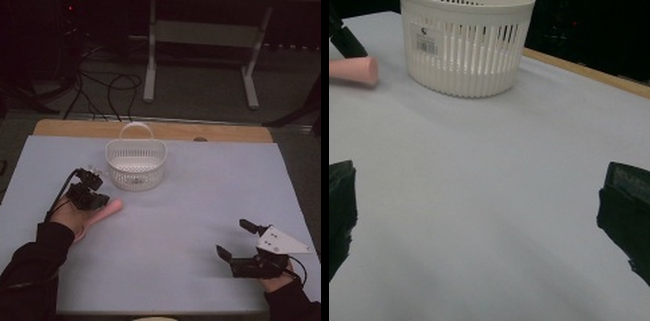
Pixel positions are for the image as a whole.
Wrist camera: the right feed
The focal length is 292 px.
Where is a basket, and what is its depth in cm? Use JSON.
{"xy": [465, 46], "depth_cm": 30.2}
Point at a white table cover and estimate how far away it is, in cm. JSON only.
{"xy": [499, 166], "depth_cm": 24.9}
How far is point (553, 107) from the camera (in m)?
0.336
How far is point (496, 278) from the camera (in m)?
0.169
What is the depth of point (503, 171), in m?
0.244
